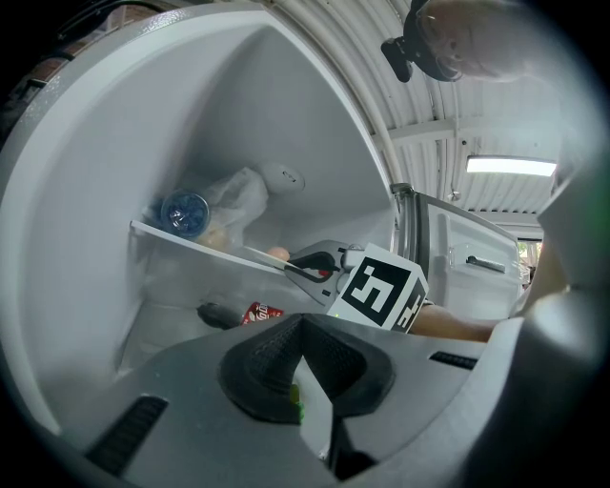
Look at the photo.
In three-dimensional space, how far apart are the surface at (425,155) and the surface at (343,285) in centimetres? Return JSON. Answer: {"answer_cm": 226.5}
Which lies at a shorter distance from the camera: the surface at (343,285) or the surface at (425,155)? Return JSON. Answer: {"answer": "surface at (343,285)"}
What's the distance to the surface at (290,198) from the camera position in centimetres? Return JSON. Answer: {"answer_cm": 41.5}
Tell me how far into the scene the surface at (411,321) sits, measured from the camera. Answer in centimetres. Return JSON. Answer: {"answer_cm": 11.6}
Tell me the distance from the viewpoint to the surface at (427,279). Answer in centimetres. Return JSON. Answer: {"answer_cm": 24.0}
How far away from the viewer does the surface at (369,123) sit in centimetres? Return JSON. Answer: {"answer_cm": 122.0}
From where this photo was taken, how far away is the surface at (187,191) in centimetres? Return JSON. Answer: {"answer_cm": 16.7}
